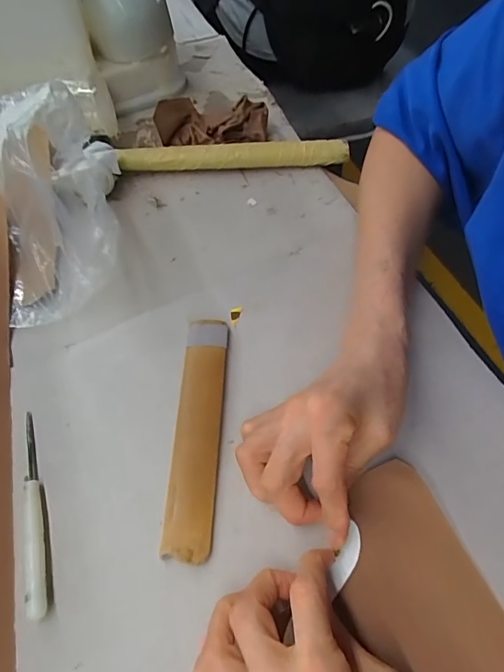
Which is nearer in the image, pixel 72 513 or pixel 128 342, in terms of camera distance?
pixel 72 513

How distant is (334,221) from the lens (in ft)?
1.391

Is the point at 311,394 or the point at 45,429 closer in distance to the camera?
the point at 311,394

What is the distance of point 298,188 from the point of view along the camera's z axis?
0.464 meters

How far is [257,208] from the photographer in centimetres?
44.5

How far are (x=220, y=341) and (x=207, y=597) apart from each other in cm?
17.4

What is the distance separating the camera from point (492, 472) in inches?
11.51

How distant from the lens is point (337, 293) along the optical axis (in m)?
0.374

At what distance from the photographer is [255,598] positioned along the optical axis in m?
0.225

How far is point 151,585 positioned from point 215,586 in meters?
0.041

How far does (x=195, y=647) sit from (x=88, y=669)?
60mm

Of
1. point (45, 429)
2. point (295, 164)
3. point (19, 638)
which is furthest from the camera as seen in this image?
point (295, 164)

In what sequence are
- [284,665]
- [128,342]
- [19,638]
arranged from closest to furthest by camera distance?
[284,665], [19,638], [128,342]

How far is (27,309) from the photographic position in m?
0.377

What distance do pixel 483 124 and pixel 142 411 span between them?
297 millimetres

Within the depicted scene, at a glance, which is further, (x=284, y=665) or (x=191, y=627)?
(x=191, y=627)

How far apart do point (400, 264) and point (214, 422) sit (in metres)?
0.173

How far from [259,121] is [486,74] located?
26.1cm

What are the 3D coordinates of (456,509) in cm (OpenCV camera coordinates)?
(13.3, 11.3, 28.3)

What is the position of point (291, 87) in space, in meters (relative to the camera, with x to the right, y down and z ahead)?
(0.078, -0.484, 0.903)

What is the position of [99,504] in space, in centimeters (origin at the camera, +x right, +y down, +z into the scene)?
(-10.1, 11.2, 29.7)

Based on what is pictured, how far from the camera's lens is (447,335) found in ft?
1.139

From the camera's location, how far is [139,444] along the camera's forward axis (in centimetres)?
32.3
